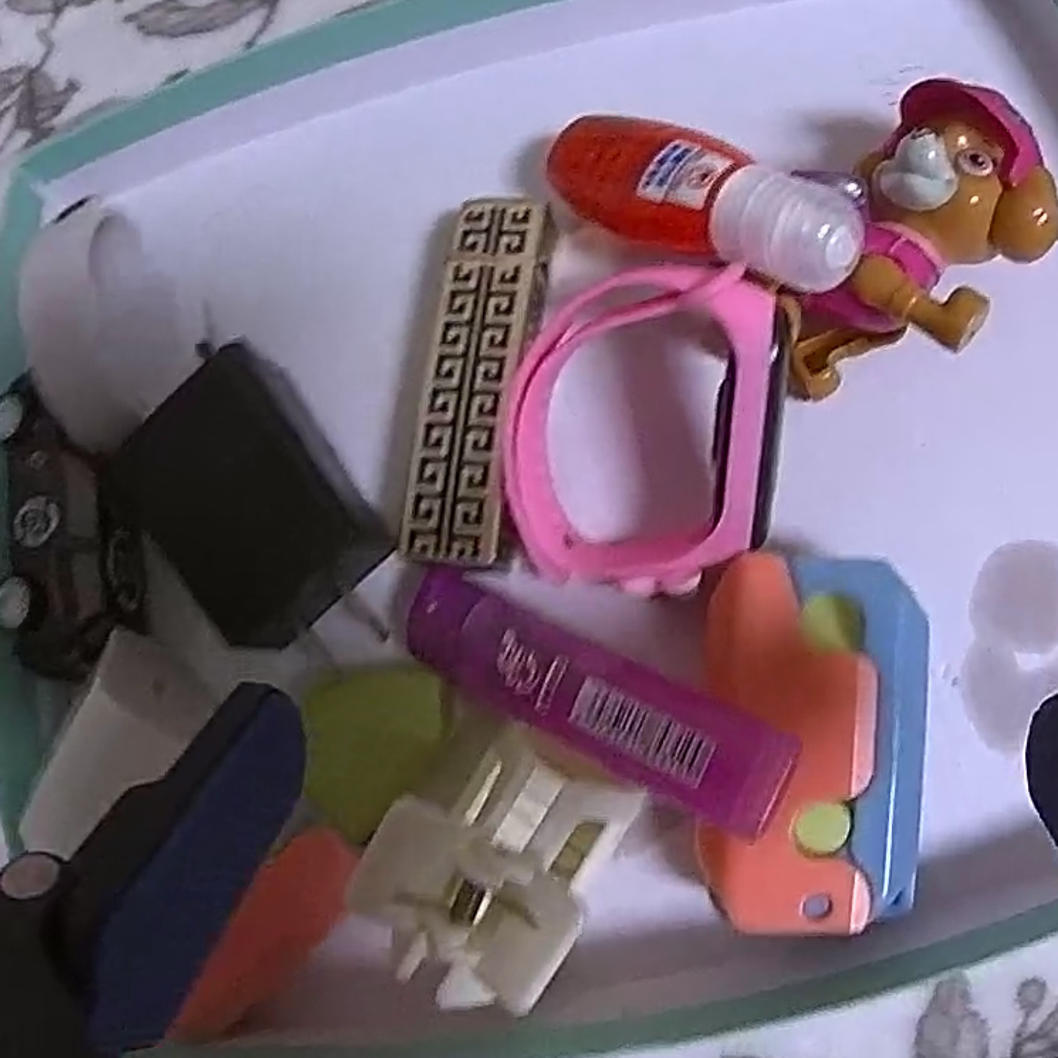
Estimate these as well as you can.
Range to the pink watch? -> 0.160 meters
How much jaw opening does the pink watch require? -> 0.049 meters
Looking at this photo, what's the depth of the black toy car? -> 0.155 meters
